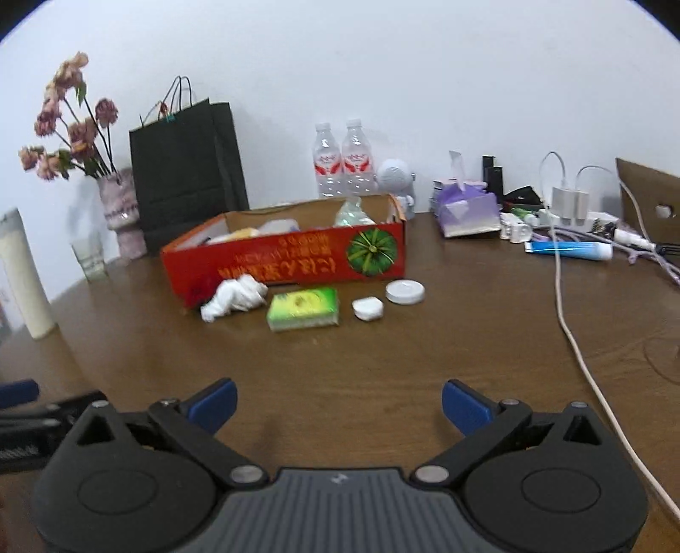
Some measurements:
> Compute the depth of the point at [389, 291] in camera coordinates. Reply in plain English.
The camera is separated from the point at [389, 291] by 12.7 in.
> For the point at [363, 455] and the point at [260, 308], whose distance to the camera is larger? Reply in plain English.
Looking at the point at [363, 455] and the point at [260, 308], the one further back is the point at [260, 308].
> Is the point at [237, 73] nearer the camera than the point at [434, 394] is? Answer yes or no.
no
> Distance between the point at [140, 306] and the point at [232, 523] please
Reply in plain English.
As the crow flies, the point at [140, 306] to the point at [232, 523] is 17.6 in.
> quick check: the point at [140, 306] or the point at [232, 523] closer to cam? Reply in plain English.
Looking at the point at [140, 306] and the point at [232, 523], what sits nearer the lens is the point at [232, 523].
> distance the point at [389, 291] and the point at [434, 394]
Reply in plain English.
The straight-line distance between the point at [389, 291] and the point at [434, 394] is 5.7 in.
> How far apart, point to point, are the point at [260, 308] and the point at [363, 455]? Reply in plain English.
The direct distance between the point at [260, 308] and the point at [363, 455] works out to 8.6 in.
